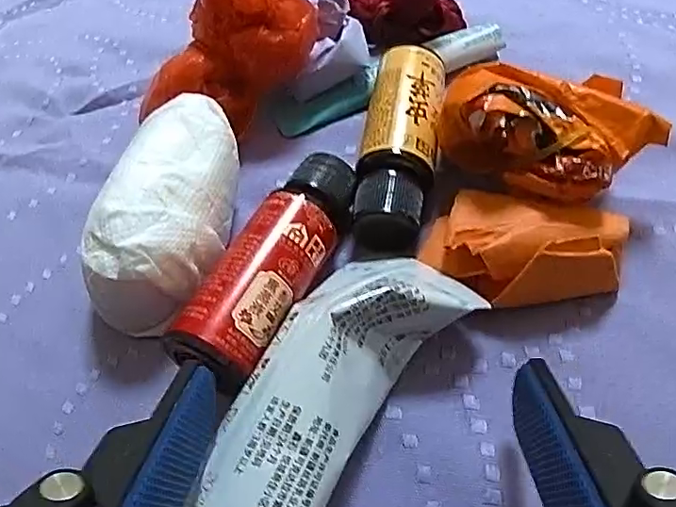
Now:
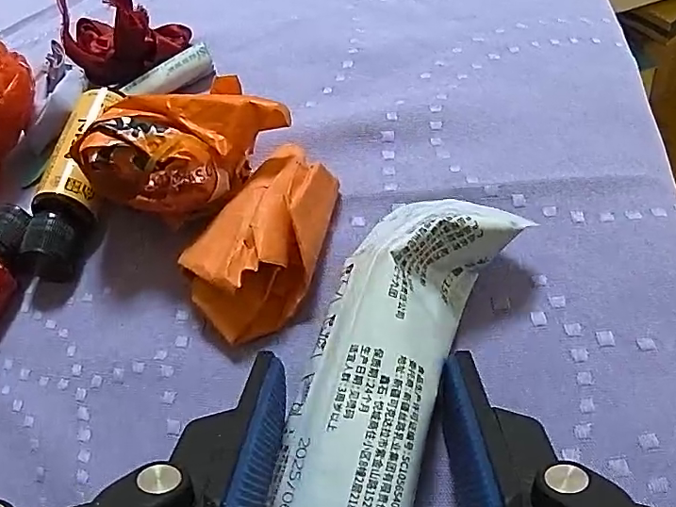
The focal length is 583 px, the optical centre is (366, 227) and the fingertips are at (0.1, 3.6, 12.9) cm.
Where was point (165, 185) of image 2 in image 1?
[573, 172]
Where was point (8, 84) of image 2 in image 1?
[302, 16]
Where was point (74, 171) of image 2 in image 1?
[417, 131]
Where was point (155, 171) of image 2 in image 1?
[563, 155]
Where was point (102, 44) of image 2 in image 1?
[374, 0]
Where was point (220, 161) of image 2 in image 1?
[617, 163]
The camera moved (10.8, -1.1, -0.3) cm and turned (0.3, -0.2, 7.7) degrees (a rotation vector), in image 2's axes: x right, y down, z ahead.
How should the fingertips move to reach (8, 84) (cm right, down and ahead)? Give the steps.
Match in image 1: (302, 16)
Lens distortion: too large to triangulate
Depth ≈ 19.0 cm
Right of the camera ≈ -13.9 cm
Down from the camera ≈ -5.5 cm
From the fingertips = (right, down, depth) - fingertips = (-13.9, -5.5, 19.0) - (0.1, 3.6, 12.9) = (-14.0, -9.1, 6.1) cm
Between the fingers? no
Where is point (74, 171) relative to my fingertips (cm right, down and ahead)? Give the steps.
Match in image 1: (417, 131)
Lens distortion: too large to triangulate
Depth ≈ 17.3 cm
Right of the camera ≈ -9.6 cm
Down from the camera ≈ -1.8 cm
From the fingertips = (right, down, depth) - fingertips = (-9.6, -1.8, 17.3) - (0.1, 3.6, 12.9) = (-9.7, -5.4, 4.4) cm
Between the fingers? no
